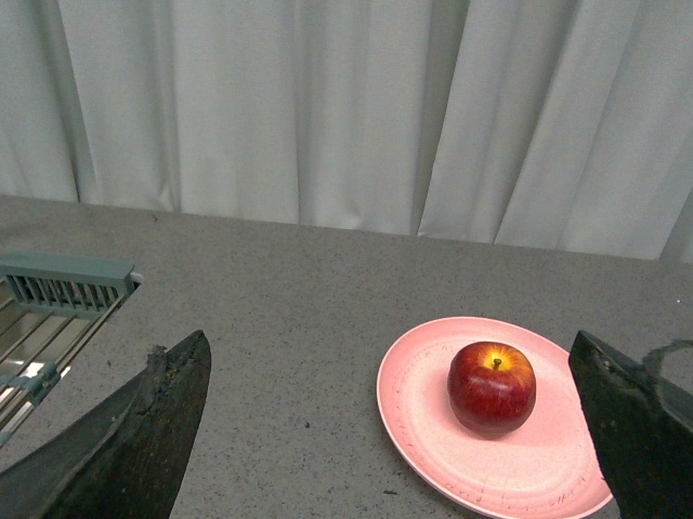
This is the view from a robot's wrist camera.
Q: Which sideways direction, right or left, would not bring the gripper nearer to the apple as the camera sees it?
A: left
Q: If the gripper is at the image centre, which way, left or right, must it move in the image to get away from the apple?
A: left
